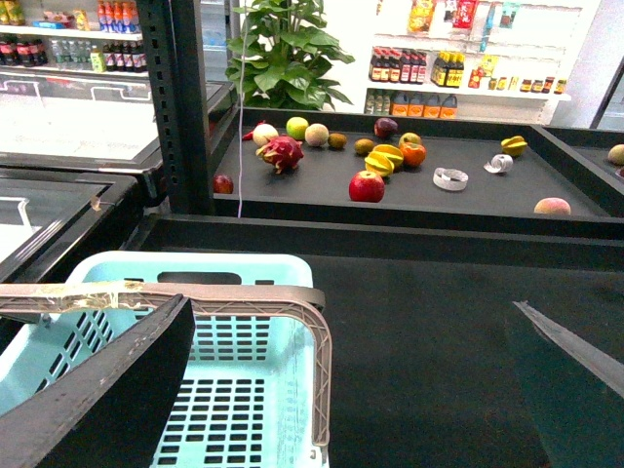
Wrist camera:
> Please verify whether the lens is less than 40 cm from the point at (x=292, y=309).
Yes
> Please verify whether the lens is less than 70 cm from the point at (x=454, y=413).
Yes
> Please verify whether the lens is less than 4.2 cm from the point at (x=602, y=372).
No
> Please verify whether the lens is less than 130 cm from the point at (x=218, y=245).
Yes
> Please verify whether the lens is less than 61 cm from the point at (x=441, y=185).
No
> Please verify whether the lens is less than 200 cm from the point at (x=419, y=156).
Yes
